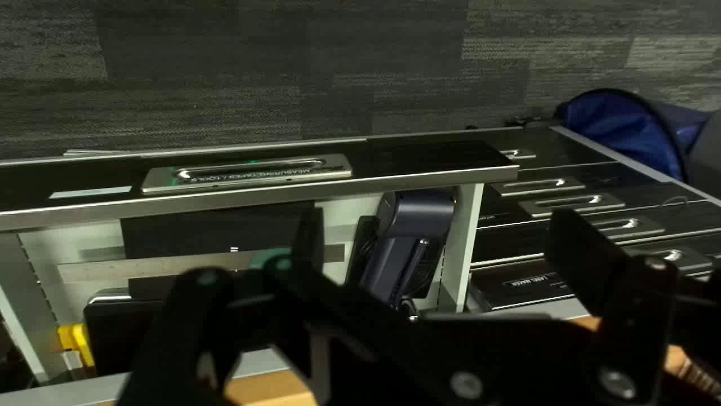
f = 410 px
In this photo, of point (698, 20) and point (367, 341), the one closer to the camera is point (367, 341).
The distance between the camera and point (193, 144) comes out to 121.6 cm.
Looking at point (109, 104) and point (415, 96), the one further back is point (415, 96).
The distance from the camera to point (164, 101) is 115.1 cm.
The estimated depth of point (377, 27) from the camera is 119.4 cm.
